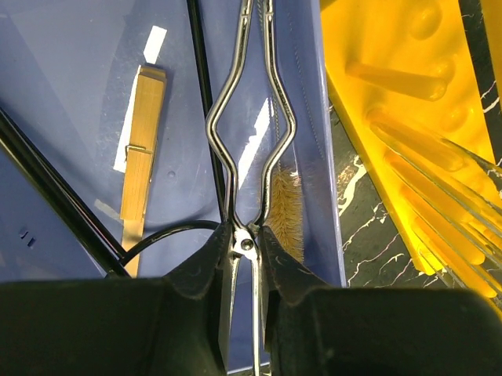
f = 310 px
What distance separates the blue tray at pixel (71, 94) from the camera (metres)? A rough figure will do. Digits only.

0.16

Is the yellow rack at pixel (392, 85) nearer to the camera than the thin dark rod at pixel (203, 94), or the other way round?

yellow rack

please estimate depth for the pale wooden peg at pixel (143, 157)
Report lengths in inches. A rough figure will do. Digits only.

7

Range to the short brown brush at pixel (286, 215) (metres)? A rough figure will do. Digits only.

0.20

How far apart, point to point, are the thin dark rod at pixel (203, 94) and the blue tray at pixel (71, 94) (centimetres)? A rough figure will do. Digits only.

7

